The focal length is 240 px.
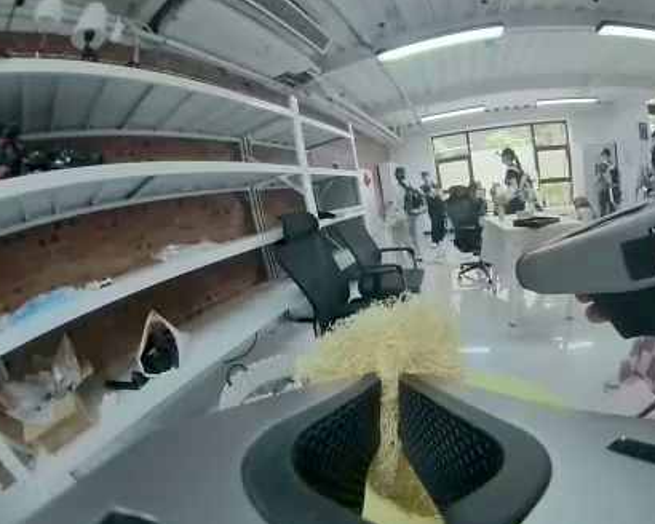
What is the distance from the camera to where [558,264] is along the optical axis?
0.09 m

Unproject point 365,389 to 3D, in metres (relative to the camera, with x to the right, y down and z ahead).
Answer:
(0.013, 0.048, 0.085)

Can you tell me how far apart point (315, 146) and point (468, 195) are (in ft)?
6.67

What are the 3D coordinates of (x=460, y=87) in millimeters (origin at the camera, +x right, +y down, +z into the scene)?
(2120, -3050, 3150)

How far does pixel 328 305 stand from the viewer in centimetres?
146.3

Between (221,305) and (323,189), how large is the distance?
1815 mm

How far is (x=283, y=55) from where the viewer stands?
185.0cm

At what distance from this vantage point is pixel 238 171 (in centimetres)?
131.1

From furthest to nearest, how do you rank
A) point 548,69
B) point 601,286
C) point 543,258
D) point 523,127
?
point 523,127 → point 548,69 → point 543,258 → point 601,286

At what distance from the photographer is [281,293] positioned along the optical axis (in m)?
1.81

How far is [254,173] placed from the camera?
1.47 metres

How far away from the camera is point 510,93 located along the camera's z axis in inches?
112.65

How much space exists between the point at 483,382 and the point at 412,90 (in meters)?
4.58

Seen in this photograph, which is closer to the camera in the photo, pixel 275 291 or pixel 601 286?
pixel 601 286

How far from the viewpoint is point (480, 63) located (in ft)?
7.83

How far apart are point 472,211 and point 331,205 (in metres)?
1.79

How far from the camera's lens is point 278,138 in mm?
2322

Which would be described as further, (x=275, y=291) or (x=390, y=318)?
(x=275, y=291)

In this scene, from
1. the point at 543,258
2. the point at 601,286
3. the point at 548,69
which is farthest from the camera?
the point at 548,69

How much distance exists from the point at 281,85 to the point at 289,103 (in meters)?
0.98

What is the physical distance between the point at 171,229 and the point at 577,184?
735.6 cm

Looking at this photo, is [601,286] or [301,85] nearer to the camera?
[601,286]

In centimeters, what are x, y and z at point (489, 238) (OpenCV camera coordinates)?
(146.2, -21.6, 186.9)
